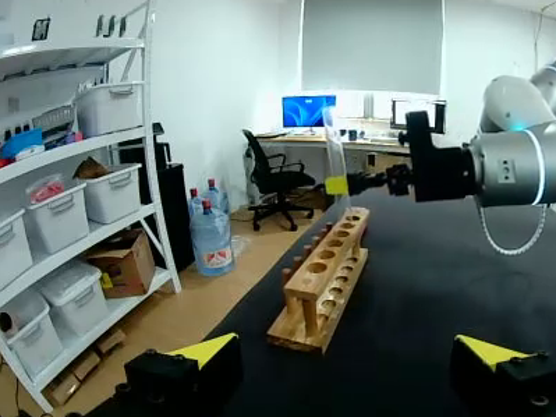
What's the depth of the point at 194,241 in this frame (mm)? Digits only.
1875

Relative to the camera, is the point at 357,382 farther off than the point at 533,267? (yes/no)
no

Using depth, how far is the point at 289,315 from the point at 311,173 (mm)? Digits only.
2829

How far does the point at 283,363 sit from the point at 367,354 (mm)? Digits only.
91

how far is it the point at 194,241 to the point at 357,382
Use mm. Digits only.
1749

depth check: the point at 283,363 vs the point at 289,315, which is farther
point at 289,315

